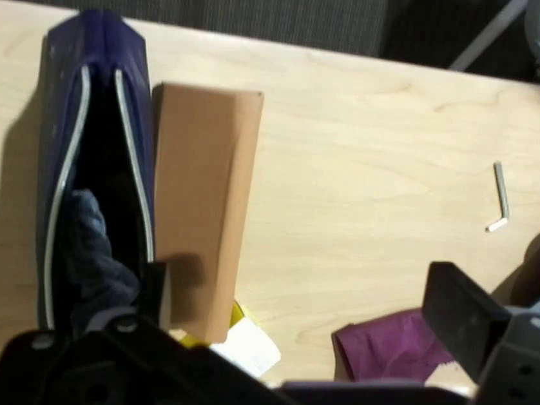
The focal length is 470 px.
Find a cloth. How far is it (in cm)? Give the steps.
Position in the image: (107, 282)
Opposite edges: (92, 193), (106, 308)
Span in the image = sqrt((106 - 92)**2 + (308 - 193)**2) = 116 px
Physical span ~ 5.3 cm
Depth = focal length * physical span / span in the image = 470 * 5.3 / 116 = 21.5 cm
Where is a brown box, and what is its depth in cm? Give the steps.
Position in the image: (210, 118)
Opposite edges: (189, 333), (213, 89)
Span in the image = sqrt((213 - 189)**2 + (333 - 89)**2) = 245 px
Physical span ~ 15.9 cm
Depth = focal length * physical span / span in the image = 470 * 15.9 / 245 = 30.5 cm
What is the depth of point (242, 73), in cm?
32.0
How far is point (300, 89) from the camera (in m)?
0.335
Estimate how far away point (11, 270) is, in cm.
32.7
